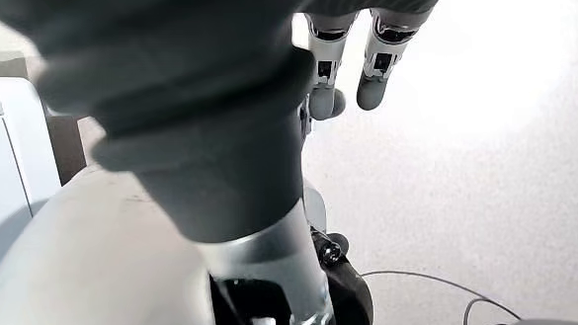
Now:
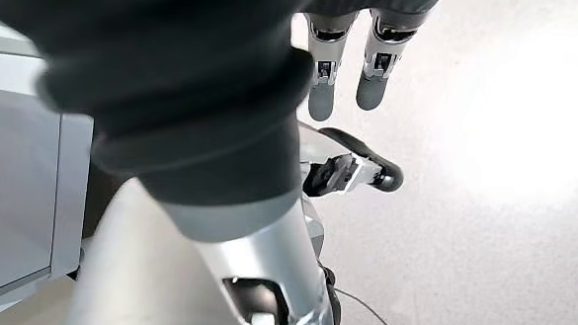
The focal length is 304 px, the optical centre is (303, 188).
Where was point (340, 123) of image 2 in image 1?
hidden
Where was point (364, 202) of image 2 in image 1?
[359, 142]
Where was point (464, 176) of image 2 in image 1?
[442, 68]
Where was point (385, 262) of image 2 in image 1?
[406, 191]
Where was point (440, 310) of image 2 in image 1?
[479, 213]
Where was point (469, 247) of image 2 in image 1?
[479, 134]
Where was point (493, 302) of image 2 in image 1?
[526, 178]
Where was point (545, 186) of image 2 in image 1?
[521, 39]
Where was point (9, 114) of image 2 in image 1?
out of view
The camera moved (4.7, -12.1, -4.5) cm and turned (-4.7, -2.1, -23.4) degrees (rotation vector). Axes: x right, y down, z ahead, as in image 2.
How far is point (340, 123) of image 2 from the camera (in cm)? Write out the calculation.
In image 1: hidden, so can't triangulate
Estimated depth ≈ 67.7 cm
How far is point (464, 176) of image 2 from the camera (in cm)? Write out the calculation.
In image 1: (442, 68)
Lens distortion: small
With the camera's turn undone = (442, 68) rotated by (4.7, 2.1, 23.4) degrees = (503, 108)
Shift in y = 108 - 176 = -68 px
Pixels from centre = 108 - 188 = -80 px
Depth = (focal length * move down - pixels from centre * move ahead) / shift = (304 * (-12.1) - (-80) * (-4.5)) / (-68) = (-3678.4 - 360) / (-68) = -4038.4 / (-68) = 59.4 cm
